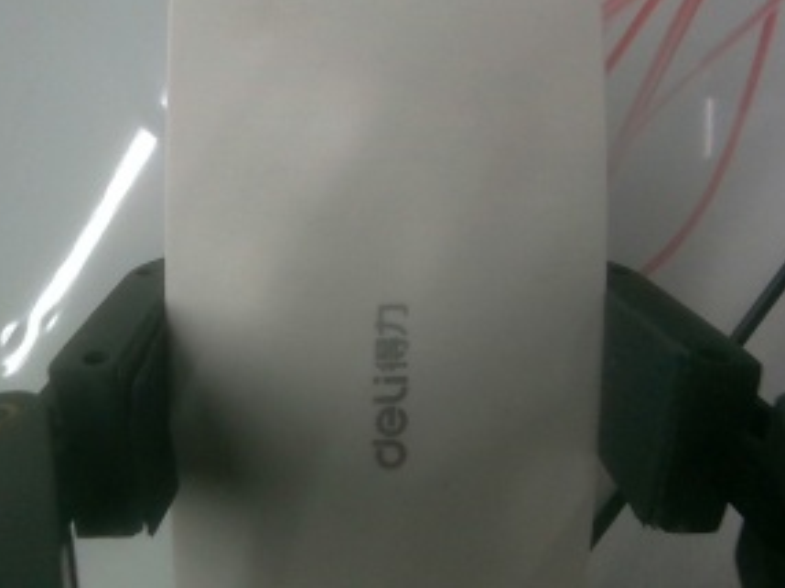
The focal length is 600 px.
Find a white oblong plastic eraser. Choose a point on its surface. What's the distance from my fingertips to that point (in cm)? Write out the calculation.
Where the fingertips would meet: pixel (369, 298), depth ≈ 11.4 cm
White oblong plastic eraser: pixel (382, 259), depth ≈ 8.1 cm
Ahead = object depth - fingertip depth = 8.1 - 11.4 = -3.3 cm
Right of the fingertips ≈ -0.1 cm
Down from the fingertips ≈ -0.7 cm
Distance = sqrt(ahead^2 + right^2 + down^2) = sqrt((-3.3)^2 + (-0.1)^2 + (-0.7)^2) = 3.4 cm
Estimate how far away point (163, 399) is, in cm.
8.1
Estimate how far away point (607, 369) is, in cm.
8.1
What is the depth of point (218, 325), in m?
0.082
